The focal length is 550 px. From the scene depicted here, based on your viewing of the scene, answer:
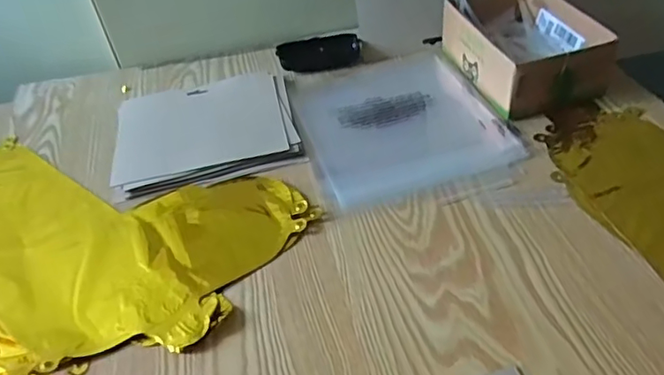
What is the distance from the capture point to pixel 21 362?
436 millimetres

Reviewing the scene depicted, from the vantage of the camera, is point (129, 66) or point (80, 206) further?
point (129, 66)

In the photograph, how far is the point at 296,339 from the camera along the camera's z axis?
43.1cm

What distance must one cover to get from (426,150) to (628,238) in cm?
21.2

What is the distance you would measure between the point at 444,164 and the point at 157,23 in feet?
1.56

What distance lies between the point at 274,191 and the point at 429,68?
29.3 cm

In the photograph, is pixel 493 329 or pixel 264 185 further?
pixel 264 185

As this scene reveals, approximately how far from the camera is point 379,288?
461mm

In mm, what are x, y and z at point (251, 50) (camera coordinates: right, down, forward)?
(-121, -205, 821)

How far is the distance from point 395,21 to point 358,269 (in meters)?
0.41

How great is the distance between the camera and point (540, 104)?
0.61 meters

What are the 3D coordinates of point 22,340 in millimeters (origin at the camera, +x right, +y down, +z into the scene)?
(-254, 126, 450)

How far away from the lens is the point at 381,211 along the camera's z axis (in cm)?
53.1

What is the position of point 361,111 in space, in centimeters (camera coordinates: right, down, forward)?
(3.6, -9.1, 66.1)

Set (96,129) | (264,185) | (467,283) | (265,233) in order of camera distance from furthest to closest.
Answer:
(96,129) → (264,185) → (265,233) → (467,283)

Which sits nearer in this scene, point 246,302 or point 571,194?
point 246,302

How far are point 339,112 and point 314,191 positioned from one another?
5.56 inches

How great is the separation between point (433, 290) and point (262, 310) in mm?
143

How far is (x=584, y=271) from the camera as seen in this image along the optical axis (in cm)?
45.4

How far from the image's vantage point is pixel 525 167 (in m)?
0.55

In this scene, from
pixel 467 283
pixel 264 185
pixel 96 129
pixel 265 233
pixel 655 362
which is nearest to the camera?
pixel 655 362

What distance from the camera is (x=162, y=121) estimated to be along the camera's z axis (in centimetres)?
67.0

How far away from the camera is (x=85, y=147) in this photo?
2.149 feet
